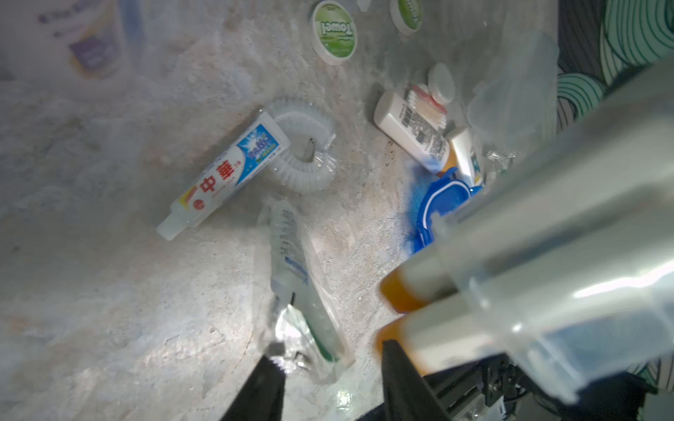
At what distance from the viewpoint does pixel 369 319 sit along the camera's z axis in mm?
249

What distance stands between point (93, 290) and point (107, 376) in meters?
0.052

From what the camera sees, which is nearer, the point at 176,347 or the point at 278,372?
the point at 278,372

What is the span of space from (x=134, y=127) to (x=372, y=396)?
1.012ft

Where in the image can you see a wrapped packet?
(298, 276)

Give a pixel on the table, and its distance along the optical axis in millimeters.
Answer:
[110, 291], 144 millimeters

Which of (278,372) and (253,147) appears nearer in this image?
(278,372)

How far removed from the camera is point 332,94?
21.9cm

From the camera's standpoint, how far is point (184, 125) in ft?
0.528

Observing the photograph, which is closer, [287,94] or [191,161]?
[191,161]

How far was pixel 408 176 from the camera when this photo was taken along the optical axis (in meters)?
0.272

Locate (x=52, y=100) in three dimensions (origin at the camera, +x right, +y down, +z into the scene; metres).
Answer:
(-0.153, -0.059, 0.129)

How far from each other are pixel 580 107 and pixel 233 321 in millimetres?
817

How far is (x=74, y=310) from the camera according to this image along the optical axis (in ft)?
0.450

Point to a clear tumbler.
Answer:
(546,226)

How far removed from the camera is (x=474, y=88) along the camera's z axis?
33.8cm

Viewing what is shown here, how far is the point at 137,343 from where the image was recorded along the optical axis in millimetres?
153

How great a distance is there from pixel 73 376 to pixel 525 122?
0.635 metres

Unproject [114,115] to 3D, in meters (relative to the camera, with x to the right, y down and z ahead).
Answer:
(-0.132, -0.057, 0.142)

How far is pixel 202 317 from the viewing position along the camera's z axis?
0.171 meters
